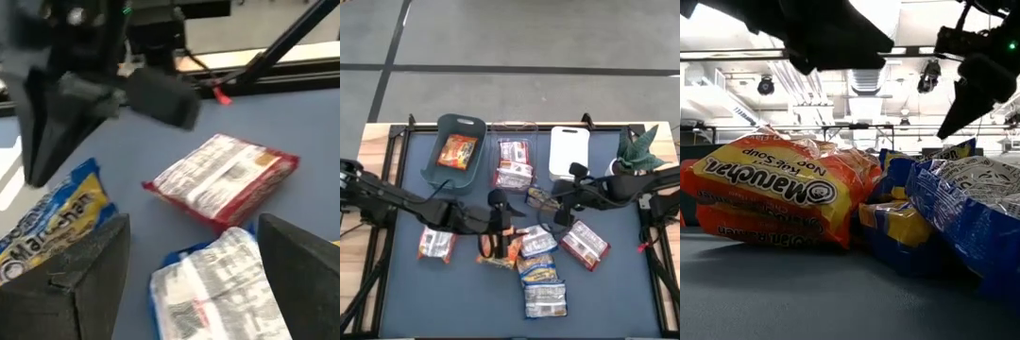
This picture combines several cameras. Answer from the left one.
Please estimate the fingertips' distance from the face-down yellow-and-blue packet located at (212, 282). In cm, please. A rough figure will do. It measures 14cm.
